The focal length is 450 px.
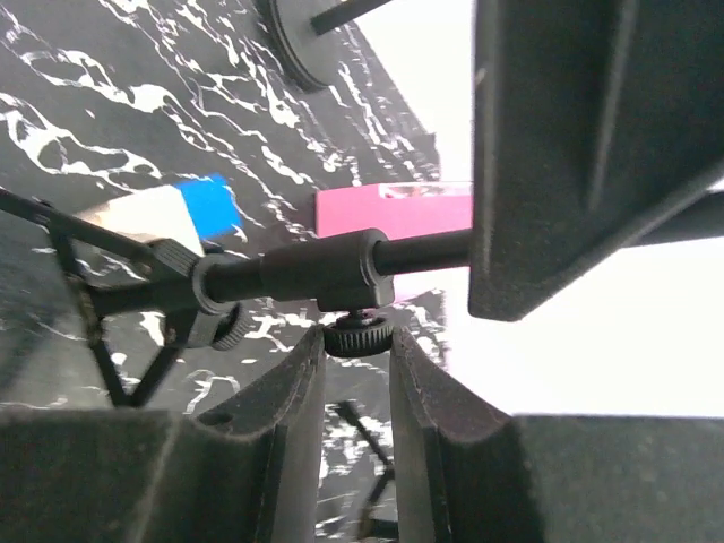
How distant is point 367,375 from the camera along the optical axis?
451 mm

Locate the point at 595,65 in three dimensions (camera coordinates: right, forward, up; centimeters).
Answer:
(4.1, 7.6, 3.7)

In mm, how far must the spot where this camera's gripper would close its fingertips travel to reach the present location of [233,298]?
45

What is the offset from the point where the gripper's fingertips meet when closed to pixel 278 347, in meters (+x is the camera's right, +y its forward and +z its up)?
(-0.063, 0.191, -0.035)

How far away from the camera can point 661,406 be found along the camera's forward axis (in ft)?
1.742

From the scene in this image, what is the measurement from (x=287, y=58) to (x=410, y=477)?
404mm

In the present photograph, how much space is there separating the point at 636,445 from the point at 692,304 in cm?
65.1

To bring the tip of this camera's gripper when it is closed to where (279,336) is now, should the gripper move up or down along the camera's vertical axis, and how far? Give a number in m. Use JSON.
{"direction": "down", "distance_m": 0.027}

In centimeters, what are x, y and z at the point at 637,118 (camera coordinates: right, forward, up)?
(4.9, 7.9, 2.8)

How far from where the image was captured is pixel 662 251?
23.06 inches

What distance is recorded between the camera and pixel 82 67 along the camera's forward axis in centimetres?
23.6

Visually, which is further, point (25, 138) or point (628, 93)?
point (25, 138)

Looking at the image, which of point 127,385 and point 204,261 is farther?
point 127,385

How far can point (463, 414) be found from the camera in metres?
0.075

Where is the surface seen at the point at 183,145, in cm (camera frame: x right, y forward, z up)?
(-11.7, 28.9, 8.5)

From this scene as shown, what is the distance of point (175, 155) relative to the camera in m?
0.282

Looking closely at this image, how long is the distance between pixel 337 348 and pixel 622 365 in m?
0.561

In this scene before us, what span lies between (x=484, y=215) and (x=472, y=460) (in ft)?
0.210

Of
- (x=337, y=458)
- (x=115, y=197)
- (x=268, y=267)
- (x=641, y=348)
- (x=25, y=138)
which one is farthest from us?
(x=641, y=348)

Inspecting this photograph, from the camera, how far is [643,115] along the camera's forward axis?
0.257 feet

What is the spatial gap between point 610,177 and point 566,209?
0.033ft

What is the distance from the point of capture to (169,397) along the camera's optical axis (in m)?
0.250

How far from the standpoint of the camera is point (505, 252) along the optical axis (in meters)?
0.100

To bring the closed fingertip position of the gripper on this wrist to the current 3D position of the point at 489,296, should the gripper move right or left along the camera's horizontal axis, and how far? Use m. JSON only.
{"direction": "right", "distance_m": 0.032}

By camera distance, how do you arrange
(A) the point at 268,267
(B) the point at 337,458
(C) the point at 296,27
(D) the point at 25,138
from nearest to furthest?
1. (A) the point at 268,267
2. (D) the point at 25,138
3. (B) the point at 337,458
4. (C) the point at 296,27

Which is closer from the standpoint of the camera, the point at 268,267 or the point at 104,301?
the point at 268,267

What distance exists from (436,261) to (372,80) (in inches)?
21.09
